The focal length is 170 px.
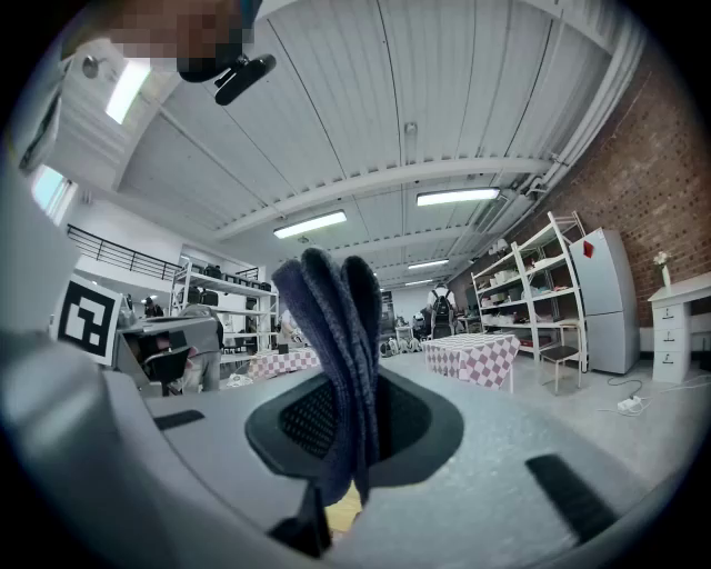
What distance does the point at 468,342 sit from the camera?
1.249 metres

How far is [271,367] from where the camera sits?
5.976ft

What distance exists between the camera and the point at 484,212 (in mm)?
2673

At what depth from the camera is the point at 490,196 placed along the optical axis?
6.007 ft

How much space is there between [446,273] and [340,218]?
4.344 metres

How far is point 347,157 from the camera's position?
1690mm

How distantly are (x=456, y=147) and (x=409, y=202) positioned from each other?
3.847ft

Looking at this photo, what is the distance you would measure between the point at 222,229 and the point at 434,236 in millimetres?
4392

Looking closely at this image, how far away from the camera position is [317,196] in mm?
2065

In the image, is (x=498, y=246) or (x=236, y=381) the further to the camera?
(x=498, y=246)

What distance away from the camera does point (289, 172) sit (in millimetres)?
1776

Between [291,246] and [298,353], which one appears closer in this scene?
[298,353]

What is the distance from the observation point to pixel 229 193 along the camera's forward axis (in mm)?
1844

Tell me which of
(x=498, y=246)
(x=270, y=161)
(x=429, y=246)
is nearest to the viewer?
(x=270, y=161)

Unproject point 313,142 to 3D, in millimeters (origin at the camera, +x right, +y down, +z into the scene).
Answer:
(-461, -1450, 1447)

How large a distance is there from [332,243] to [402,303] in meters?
3.535

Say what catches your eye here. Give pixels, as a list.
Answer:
- cloth folds [333,355]

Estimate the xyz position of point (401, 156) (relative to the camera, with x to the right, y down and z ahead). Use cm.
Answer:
(53.6, -149.6, 171.7)
